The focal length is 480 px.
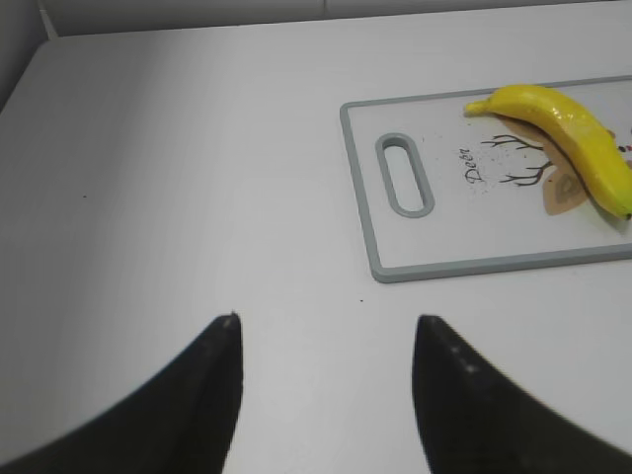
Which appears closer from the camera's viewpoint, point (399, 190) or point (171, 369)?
point (171, 369)

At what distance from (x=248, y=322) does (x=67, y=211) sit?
0.214 m

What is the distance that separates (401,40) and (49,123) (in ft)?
1.382

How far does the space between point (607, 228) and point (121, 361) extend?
1.316 ft

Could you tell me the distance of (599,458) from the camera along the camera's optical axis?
64 mm

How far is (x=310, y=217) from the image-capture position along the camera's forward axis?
1.428 ft

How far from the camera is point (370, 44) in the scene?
23.89 inches

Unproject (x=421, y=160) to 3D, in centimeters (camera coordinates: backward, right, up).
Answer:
(-46.8, 9.9, 6.1)

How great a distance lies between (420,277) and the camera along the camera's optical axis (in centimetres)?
39.0

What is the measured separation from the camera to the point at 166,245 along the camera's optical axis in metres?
0.422

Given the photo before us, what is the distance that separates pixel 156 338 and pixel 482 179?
12.29 inches

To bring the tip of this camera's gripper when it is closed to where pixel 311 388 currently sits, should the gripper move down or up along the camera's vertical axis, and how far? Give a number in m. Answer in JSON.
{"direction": "down", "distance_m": 0.083}

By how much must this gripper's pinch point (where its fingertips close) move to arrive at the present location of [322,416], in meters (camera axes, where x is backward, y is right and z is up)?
(-0.206, 0.000, -0.097)

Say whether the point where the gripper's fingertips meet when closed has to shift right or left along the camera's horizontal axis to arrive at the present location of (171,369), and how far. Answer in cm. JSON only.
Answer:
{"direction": "left", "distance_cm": 2.9}

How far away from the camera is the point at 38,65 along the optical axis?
61.0 cm

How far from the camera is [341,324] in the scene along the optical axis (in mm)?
368

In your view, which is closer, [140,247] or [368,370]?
[368,370]

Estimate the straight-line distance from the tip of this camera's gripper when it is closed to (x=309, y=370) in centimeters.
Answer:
23.8

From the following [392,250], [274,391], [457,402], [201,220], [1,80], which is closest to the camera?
[457,402]

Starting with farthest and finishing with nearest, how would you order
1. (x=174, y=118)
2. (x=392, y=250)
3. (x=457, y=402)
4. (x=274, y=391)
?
(x=174, y=118)
(x=392, y=250)
(x=274, y=391)
(x=457, y=402)

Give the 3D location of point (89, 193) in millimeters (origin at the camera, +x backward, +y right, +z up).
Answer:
(-466, -219, 29)

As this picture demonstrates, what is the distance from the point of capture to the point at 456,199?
0.434m

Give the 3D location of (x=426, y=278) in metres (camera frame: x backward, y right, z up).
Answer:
(-0.391, 0.087, -0.045)

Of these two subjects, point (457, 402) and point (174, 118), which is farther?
point (174, 118)

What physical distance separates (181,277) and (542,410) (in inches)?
14.00

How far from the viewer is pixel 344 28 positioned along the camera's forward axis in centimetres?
63.5

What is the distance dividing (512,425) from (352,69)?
0.547 meters
